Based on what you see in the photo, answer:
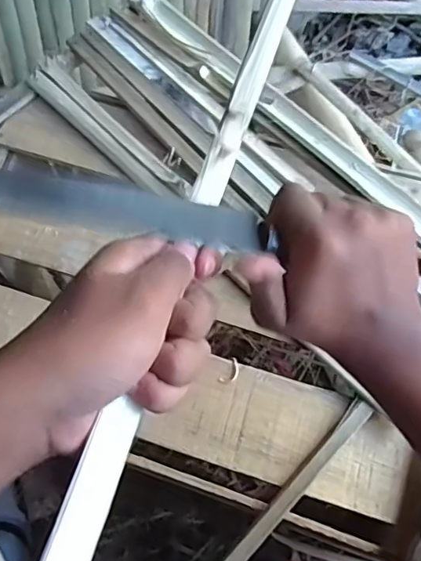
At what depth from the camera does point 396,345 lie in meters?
0.315

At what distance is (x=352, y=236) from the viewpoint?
296 millimetres

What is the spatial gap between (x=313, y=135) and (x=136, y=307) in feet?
1.291

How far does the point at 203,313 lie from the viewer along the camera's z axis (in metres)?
0.276

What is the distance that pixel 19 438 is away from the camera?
0.781 feet

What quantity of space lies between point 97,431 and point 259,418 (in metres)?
0.257

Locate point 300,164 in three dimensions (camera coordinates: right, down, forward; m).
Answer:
(0.094, -0.121, 0.571)

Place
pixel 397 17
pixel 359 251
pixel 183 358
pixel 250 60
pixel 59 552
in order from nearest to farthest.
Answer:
pixel 59 552 < pixel 183 358 < pixel 359 251 < pixel 250 60 < pixel 397 17

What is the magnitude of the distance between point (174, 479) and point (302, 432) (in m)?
0.119

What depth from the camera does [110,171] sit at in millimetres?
578

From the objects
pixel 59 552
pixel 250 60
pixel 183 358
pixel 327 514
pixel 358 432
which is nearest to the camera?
pixel 59 552

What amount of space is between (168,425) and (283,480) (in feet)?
0.350

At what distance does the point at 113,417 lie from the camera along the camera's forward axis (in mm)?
254

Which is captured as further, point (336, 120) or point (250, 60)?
point (336, 120)

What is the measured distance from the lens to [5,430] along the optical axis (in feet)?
0.762

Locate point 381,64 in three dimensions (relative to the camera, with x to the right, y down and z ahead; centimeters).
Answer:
(28.5, -36.1, 91.8)

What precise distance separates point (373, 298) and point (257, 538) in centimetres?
23.4

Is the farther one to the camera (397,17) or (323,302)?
(397,17)

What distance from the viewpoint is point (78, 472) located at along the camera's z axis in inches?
9.49

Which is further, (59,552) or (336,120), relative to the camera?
(336,120)

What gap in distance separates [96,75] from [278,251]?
0.407m

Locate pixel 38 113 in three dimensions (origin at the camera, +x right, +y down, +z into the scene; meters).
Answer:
(-0.194, -0.188, 0.599)

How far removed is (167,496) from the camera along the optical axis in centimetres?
76.8
